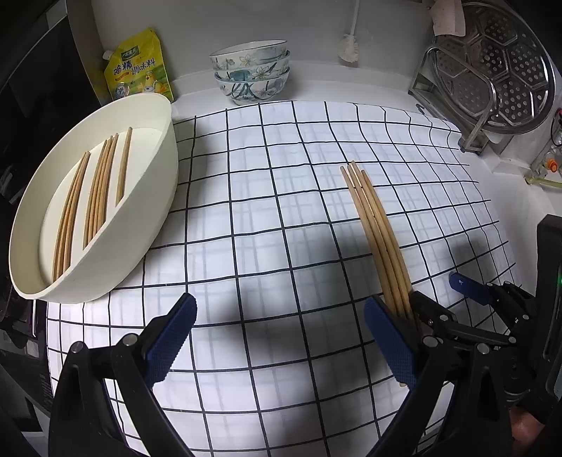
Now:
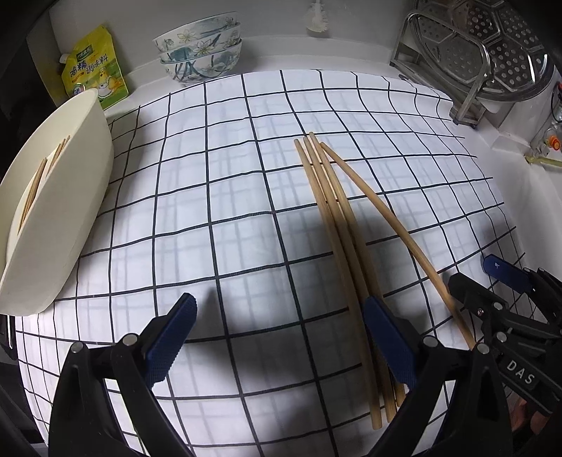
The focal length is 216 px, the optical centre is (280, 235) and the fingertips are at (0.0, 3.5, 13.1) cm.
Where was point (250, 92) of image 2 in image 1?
[299, 119]
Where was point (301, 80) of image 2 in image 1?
[341, 112]
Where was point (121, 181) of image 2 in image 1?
[188, 184]
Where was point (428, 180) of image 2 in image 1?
[437, 203]
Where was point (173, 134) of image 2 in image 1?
[235, 149]
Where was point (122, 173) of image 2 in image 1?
[188, 178]
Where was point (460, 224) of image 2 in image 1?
[460, 237]
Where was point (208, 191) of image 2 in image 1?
[278, 202]
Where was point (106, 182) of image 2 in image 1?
[176, 183]
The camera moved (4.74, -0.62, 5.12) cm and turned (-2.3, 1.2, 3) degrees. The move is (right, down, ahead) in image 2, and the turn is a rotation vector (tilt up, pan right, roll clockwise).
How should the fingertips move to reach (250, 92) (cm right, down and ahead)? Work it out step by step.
In image 1: (299, 119)
Lens distortion: too large to triangulate
Estimated depth ≈ 20.9 cm
Right of the camera ≈ -3.5 cm
Down from the camera ≈ -16.7 cm
From the fingertips = (right, down, depth) - fingertips = (-3.5, -16.7, 20.9) - (0.0, 3.5, 13.1) = (-3.5, -20.2, 7.8) cm
Between the fingers? no
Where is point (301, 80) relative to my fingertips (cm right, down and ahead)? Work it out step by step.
In image 1: (341, 112)
Lens distortion: too large to triangulate
Estimated depth ≈ 20.9 cm
Right of the camera ≈ 2.5 cm
Down from the camera ≈ -18.6 cm
From the fingertips = (right, down, depth) - fingertips = (2.5, -18.6, 20.9) - (0.0, 3.5, 13.1) = (2.5, -22.1, 7.8) cm
Between the fingers? no
